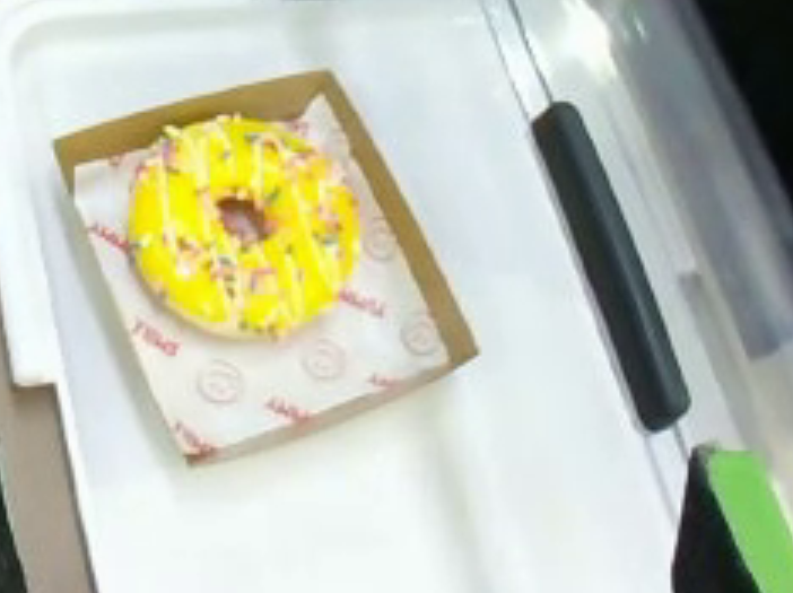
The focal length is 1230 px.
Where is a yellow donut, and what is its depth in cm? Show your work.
Position in the image: (238, 211)
Opposite edges: (130, 218), (356, 233)
Apparent size = sqrt((356 - 130)^2 + (233 - 218)^2) = 226 px
Actual size: about 9.2 cm
Distance from the camera = focal length * actual size / apparent size = 1230 * 9.2 / 226 = 50.1 cm
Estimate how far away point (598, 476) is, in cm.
49.6
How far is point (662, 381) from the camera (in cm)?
30.1
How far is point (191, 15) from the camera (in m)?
0.539
